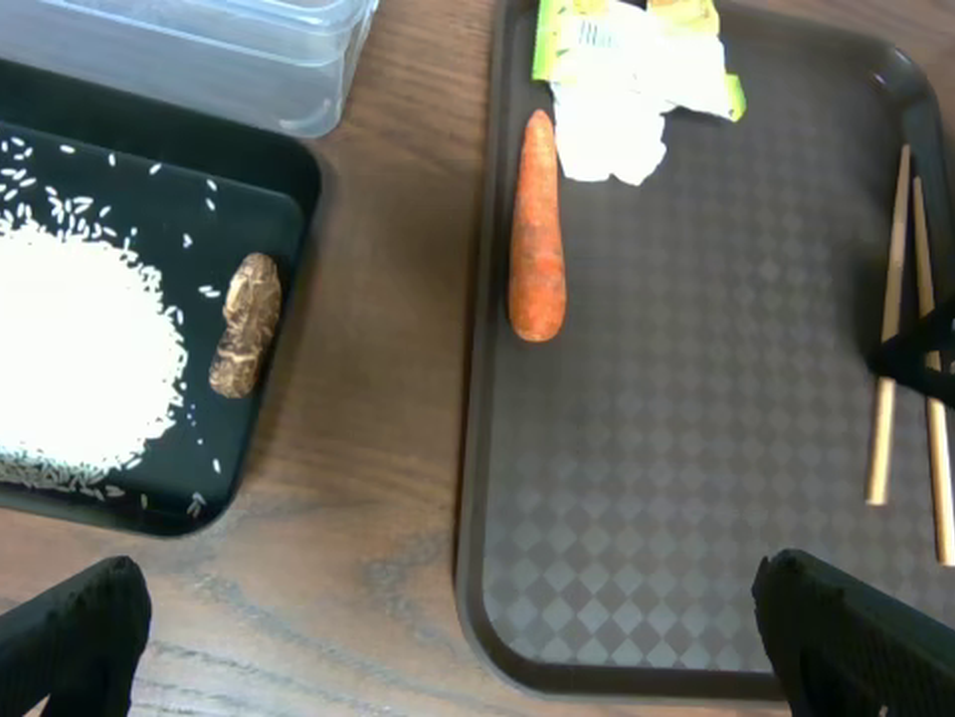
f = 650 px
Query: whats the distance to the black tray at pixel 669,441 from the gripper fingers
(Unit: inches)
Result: Around 10.6 in to the black tray at pixel 669,441.
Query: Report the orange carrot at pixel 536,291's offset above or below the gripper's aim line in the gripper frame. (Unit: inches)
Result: The up/down offset of the orange carrot at pixel 536,291 from the tool axis, in the gripper's own frame, is 1.5 in down.
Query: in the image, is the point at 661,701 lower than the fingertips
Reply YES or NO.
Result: YES.
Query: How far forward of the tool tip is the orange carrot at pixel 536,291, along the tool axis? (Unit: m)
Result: Close to 0.228 m.
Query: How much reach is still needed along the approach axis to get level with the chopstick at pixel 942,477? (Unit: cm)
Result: That'd be 22.6 cm.
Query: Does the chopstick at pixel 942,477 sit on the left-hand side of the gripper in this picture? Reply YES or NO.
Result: NO
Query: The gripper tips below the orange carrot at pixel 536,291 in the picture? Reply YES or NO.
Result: YES.
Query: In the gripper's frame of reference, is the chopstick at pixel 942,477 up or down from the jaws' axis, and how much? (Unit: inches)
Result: The up/down offset of the chopstick at pixel 942,477 from the tool axis, in the gripper frame, is 5.8 in down.
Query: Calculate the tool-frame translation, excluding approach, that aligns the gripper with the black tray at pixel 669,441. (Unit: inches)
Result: The in-plane displacement from the gripper axis to the black tray at pixel 669,441 amounts to 4.5 in right and 4.5 in down.
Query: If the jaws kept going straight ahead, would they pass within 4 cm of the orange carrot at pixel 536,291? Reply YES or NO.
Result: NO
